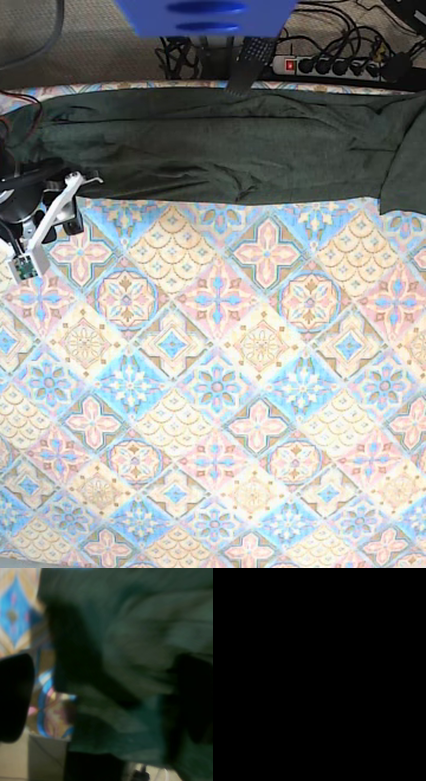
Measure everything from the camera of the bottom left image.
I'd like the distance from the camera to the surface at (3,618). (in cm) Close to 13.7 cm.
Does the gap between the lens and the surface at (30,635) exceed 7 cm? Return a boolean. True
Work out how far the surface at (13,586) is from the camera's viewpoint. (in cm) The camera is 13.1 cm from the surface at (13,586).
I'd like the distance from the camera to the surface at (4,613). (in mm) The surface at (4,613) sits about 136 mm away.
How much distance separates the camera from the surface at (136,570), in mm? Somewhere near 107 mm.
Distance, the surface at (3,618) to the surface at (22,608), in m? approx 0.014 m
